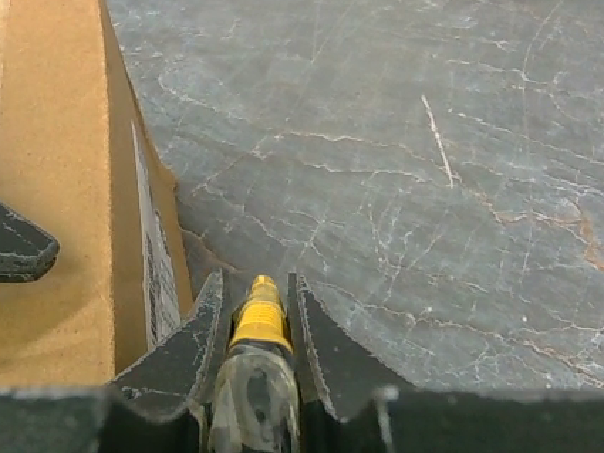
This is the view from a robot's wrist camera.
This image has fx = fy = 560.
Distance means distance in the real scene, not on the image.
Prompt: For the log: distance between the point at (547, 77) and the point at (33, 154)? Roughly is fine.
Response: The estimated distance from the point at (33, 154) to the point at (547, 77) is 11in.

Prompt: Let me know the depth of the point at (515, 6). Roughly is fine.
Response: Measured from the camera, the point at (515, 6) is 14in away.

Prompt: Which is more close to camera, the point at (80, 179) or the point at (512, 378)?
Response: Depth-wise, of the point at (80, 179) and the point at (512, 378), the nearer is the point at (80, 179).

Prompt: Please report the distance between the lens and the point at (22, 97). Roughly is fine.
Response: The distance between the lens and the point at (22, 97) is 6in.

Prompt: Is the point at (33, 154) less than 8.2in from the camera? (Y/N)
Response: Y

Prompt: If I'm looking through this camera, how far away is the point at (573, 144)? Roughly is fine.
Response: The camera depth at the point at (573, 144) is 11in.

